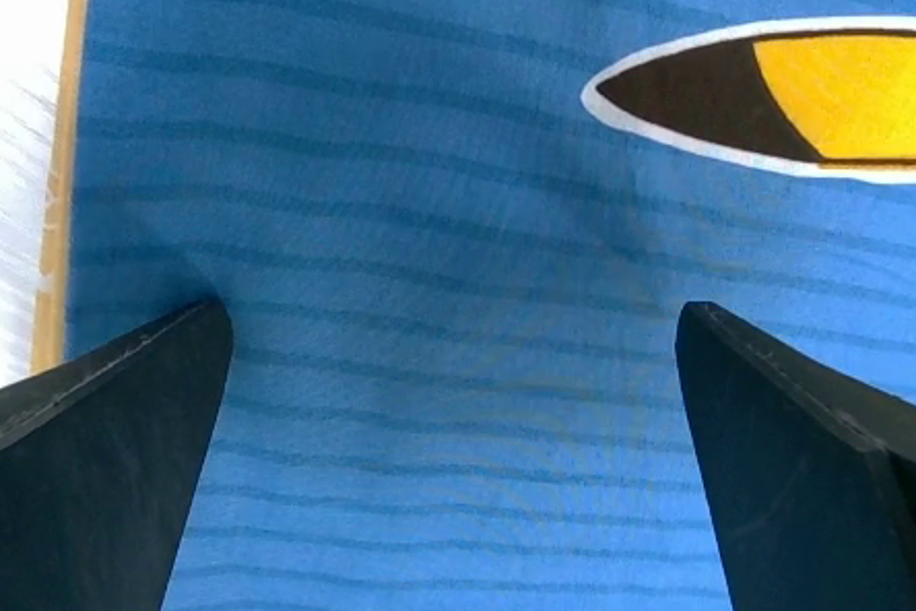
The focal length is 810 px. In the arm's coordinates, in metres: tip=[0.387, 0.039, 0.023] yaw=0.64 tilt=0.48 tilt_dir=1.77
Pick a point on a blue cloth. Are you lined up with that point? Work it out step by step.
Blue cloth: pixel (448, 397)
Going straight down, the gripper lands at: (447, 306)
Offset right in the picture ≈ 0.000 m
Offset up in the picture ≈ -0.021 m
Picture right, in the arm's axes = (cos(yaw), sin(yaw)) = (cos(0.64), sin(0.64)) = (0.802, 0.597)
Picture up, in the arm's axes = (-sin(yaw), cos(yaw)) = (-0.597, 0.802)
Move = offset right · picture right + offset up · picture up = 0.000 · (0.802, 0.597) + (-0.021) · (-0.597, 0.802) = (0.013, -0.017) m
New position = tip + move = (0.387, 0.039) + (0.013, -0.017) = (0.400, 0.022) m
Distance to move = √(0.013² + (-0.017)²) = 0.021 m
Lined up (within 0.02 m)? 0.021 ≥ 0.02, so no
